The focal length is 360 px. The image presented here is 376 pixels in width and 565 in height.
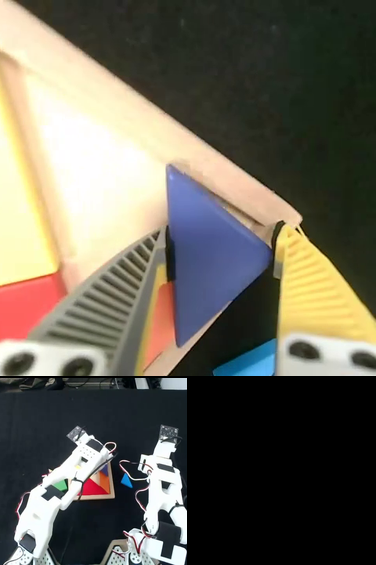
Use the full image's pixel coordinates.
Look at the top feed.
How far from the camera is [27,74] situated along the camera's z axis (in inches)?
3.87

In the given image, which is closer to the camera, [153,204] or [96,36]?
[96,36]

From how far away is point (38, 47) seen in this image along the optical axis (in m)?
0.10

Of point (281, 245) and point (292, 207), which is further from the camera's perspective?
point (292, 207)

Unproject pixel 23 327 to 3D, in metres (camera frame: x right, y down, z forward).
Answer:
(-0.056, 0.047, 0.124)

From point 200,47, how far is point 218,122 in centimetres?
2.4

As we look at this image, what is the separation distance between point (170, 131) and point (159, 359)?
9.5cm

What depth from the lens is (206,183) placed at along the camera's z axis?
120 millimetres

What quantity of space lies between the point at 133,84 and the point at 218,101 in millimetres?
27

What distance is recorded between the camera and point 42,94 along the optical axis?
10.1 cm

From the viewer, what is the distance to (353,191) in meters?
0.14

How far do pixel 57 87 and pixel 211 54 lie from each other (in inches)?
1.78

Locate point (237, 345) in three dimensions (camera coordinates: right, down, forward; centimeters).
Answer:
(2.2, 6.8, 15.6)

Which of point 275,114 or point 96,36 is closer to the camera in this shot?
point 96,36

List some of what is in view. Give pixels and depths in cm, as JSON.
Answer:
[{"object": "square wooden tray", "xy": [188, 157], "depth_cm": 11.5}, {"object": "dark blue triangle", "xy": [211, 259], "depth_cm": 11.7}]

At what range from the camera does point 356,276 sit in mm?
155

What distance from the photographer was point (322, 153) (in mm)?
128

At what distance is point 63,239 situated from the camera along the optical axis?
0.395 feet
